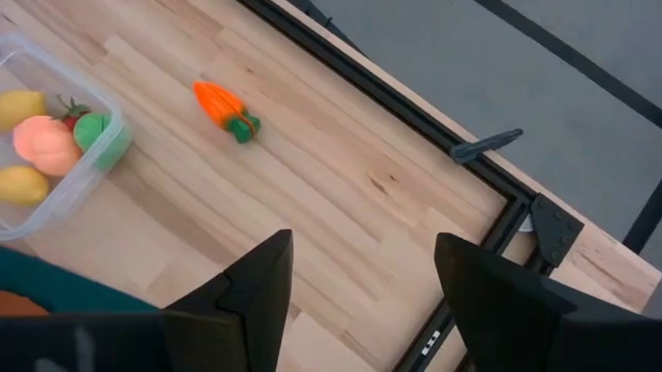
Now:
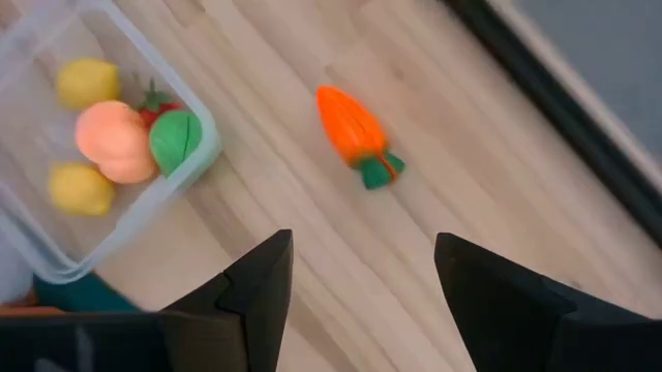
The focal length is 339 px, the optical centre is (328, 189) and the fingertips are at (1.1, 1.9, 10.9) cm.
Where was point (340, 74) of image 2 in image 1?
[211, 77]
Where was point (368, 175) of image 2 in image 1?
[238, 134]
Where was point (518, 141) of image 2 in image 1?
[338, 100]
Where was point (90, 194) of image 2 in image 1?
[28, 185]
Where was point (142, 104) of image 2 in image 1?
[64, 115]
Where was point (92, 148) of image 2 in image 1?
[27, 150]
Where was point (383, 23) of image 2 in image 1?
[235, 41]
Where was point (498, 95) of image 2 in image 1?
[320, 76]
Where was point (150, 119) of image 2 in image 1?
[72, 123]
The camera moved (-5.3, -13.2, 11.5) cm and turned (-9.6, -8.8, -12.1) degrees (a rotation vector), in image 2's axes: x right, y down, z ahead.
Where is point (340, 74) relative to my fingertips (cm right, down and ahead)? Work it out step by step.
Same point in image 1: (211, 77)
Lens distortion: small
With the camera's turn undone = (211, 77) rotated by (9.6, 8.8, 12.1) degrees = (293, -3)
Disparity in y = -3 - 74 = -77 px
Pixels from centre = -3 - 189 = -192 px
Depth = (focal length · move down - pixels from centre · move ahead) / disparity = (339 · (-13.2) - (-192) · 11.5) / (-77) = (-4474.8 - (-2208)) / (-77) = -2266.8 / (-77) = 29.4 cm
Right of the camera = (x - centre x) · depth / focal length = (340 - 328) · 29.4 / 339 = 1.0 cm
Down from the camera = (y - centre y) · depth / focal length = (74 - 189) · 29.4 / 339 = -10.0 cm
Offset = (right, down, depth) - fingertips = (1.0, -10.0, 29.4) - (1.1, 1.9, 10.9) = (-0.1, -11.9, 18.5) cm
Is that point where the fingertips would close? no
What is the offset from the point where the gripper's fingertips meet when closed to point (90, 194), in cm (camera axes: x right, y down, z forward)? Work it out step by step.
Same point in image 1: (28, 185)
Lens distortion: small
With the camera's turn undone = (28, 185) rotated by (9.6, 8.8, 12.1) degrees = (115, 79)
Disparity in y = 79 - 194 = -115 px
Pixels from centre = 79 - 189 = -110 px
Depth = (focal length · move down - pixels from centre · move ahead) / disparity = (339 · (-13.2) - (-110) · 11.5) / (-115) = (-4474.8 - (-1265)) / (-115) = -3209.8 / (-115) = 27.9 cm
Right of the camera ≈ -19.8 cm
Down from the camera ≈ 0.5 cm
Offset = (right, down, depth) - fingertips = (-19.8, 0.5, 27.9) - (1.1, 1.9, 10.9) = (-20.9, -1.4, 17.0) cm
Is that point where the fingertips would close? no
